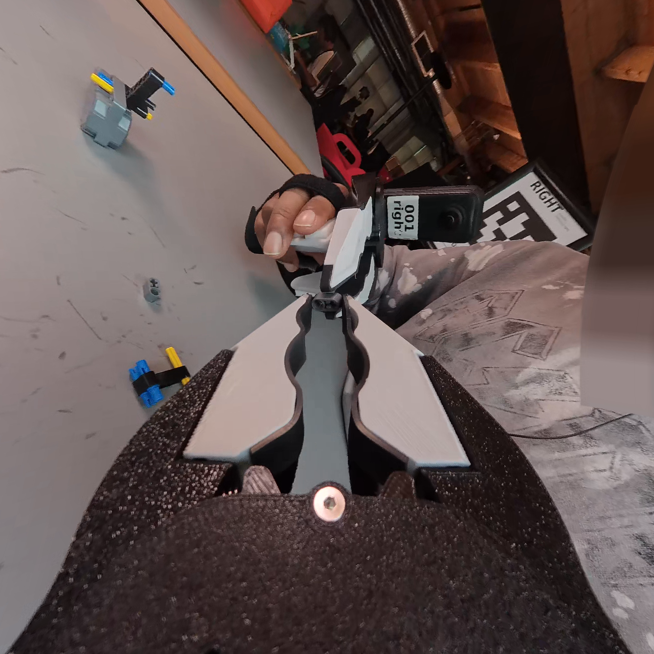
Question: Estimate the camera's range to point column 100, row 335.
Answer: About 15 cm

Question: Can you tell how far point column 60, row 294 is from the camera?
Answer: About 15 cm

Question: Say the depth of point column 418, row 69.
Answer: About 450 cm

Question: How far is point column 219, row 437 from where the picture was taken?
Answer: About 7 cm

Question: Of the two, point column 509, row 143 and point column 285, row 204, which is closest to the camera?
Answer: Point column 285, row 204

Question: i need the depth for point column 420, row 97
Answer: About 487 cm

Question: Please compute the straight-line distance between point column 418, row 69 and point column 285, row 204.
Answer: About 618 cm

Question: Find the real distance, not the image one, between point column 219, row 437 and point column 100, row 335.
Answer: About 13 cm

